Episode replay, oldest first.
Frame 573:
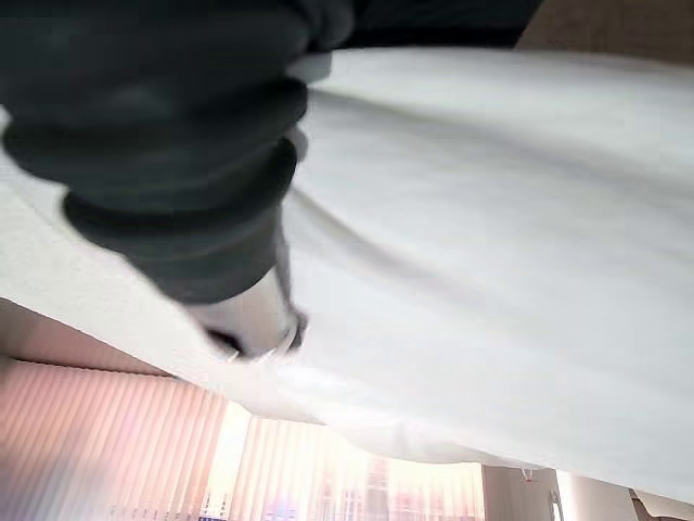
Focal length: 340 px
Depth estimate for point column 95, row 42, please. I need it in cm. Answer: around 8.9 cm
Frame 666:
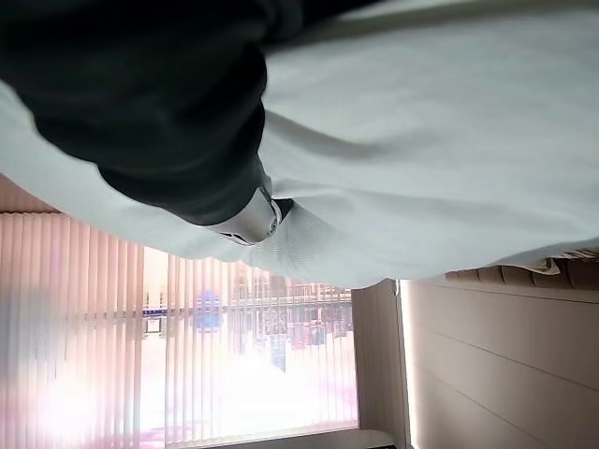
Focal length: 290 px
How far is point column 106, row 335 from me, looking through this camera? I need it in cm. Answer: around 173.4 cm
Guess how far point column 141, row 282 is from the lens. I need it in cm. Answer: around 177.7 cm
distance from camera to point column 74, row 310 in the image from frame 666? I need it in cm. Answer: around 170.2 cm
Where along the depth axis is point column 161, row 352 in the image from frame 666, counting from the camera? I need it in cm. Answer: around 179.6 cm
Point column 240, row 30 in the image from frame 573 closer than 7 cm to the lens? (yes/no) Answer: no
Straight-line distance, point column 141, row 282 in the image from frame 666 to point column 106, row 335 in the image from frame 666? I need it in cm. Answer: around 35.8 cm
